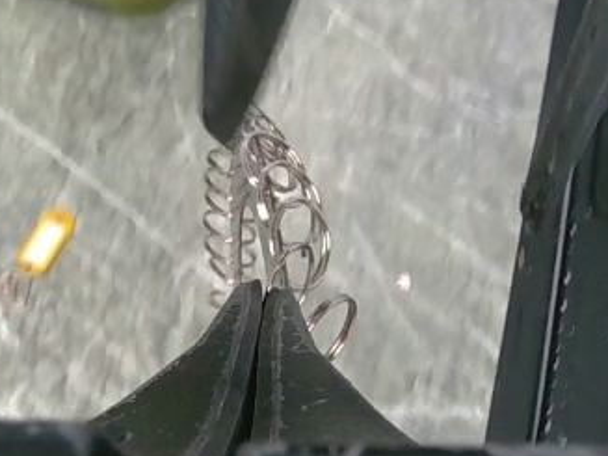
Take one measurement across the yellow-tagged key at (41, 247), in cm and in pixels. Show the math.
Real size ≈ 4.9 cm
Opposite edges: (26, 272), (66, 209)
Apparent size = √((66 − 26)² + (272 − 209)²) = 75 px
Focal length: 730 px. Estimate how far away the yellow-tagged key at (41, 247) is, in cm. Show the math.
Distance from the camera = focal length × real size / apparent size = 730 × 4.9 / 75 = 47.7 cm
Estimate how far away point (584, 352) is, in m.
0.49
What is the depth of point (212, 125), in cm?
13.9
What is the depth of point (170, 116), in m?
0.53
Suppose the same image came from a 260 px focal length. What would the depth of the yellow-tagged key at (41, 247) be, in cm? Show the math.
Distance from the camera = focal length × real size / apparent size = 260 × 4.9 / 75 = 17.0 cm
